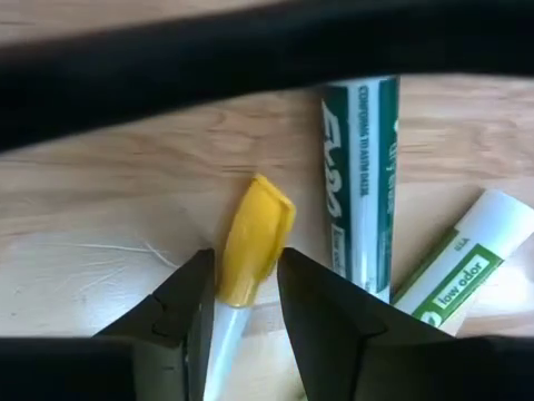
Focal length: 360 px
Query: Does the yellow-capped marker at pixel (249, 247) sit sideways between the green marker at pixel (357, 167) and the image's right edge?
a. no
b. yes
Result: a
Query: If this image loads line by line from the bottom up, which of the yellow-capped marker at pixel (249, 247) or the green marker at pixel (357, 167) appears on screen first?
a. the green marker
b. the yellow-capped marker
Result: b
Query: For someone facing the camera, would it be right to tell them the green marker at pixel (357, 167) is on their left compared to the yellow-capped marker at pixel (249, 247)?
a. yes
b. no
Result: a
